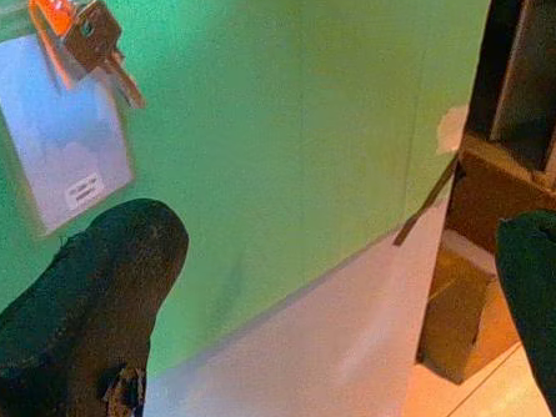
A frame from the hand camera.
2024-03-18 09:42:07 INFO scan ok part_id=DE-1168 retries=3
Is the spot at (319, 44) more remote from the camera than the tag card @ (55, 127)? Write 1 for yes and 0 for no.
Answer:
1
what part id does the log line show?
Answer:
the part id is DE-1168.
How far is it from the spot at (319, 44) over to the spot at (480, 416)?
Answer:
0.854m
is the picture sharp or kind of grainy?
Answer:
it's pretty grainy and a bit soft.
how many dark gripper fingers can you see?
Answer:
two of them
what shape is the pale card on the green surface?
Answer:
it's a rectangle, seen at a tilt.
